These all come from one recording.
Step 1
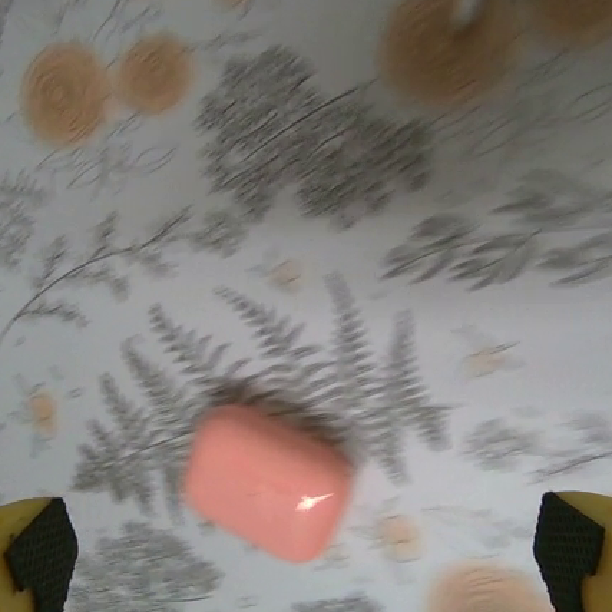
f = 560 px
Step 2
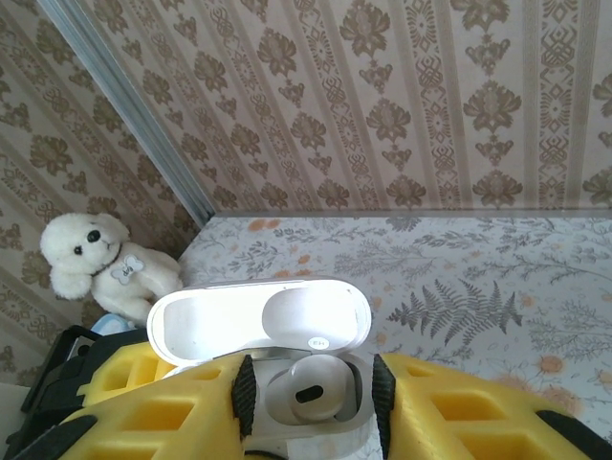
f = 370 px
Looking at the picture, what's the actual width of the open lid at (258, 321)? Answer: about 17 mm
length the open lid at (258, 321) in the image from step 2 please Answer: about 59 mm
